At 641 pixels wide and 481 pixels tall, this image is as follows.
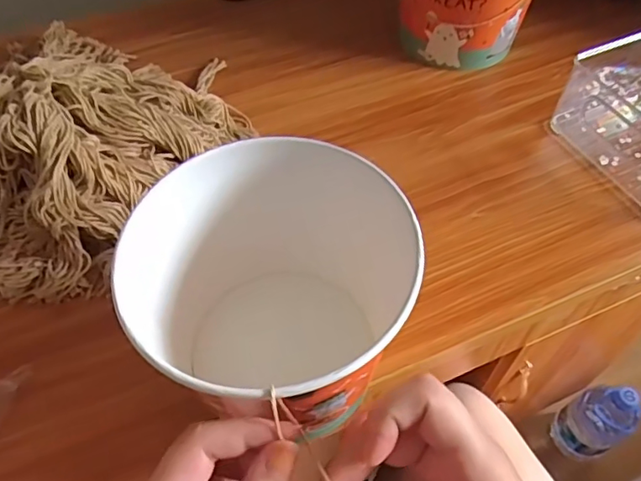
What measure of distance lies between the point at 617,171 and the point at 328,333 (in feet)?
1.00

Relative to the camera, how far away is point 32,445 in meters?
0.38

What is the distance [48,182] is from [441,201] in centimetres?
32.4

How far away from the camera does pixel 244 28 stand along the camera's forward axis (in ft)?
2.12

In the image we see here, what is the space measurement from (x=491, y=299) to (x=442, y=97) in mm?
233

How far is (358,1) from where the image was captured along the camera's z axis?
678 millimetres

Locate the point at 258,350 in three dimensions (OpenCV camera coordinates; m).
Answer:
(-0.047, 0.083, 0.410)

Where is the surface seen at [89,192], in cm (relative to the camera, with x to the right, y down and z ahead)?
(-18.4, -3.8, 43.3)

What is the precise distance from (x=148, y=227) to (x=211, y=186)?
0.169 feet

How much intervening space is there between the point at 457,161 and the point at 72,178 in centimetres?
33.4

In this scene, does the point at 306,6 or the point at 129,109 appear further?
the point at 306,6

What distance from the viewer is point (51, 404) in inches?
15.44

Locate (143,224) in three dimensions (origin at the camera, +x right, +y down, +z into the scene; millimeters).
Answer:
(-101, -9, 310)

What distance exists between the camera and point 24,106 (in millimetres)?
427

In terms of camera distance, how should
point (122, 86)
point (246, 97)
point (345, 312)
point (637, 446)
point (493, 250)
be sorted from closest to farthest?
point (345, 312)
point (493, 250)
point (122, 86)
point (246, 97)
point (637, 446)

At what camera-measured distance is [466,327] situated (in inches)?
16.41

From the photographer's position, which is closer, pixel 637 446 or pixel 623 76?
pixel 623 76

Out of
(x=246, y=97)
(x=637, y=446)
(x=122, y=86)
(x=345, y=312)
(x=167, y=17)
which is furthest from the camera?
(x=637, y=446)

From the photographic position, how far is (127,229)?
0.989 feet

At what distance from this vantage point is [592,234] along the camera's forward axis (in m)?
0.46

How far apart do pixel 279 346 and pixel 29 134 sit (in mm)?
252

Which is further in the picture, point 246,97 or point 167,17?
point 167,17

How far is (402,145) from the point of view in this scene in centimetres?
52.5
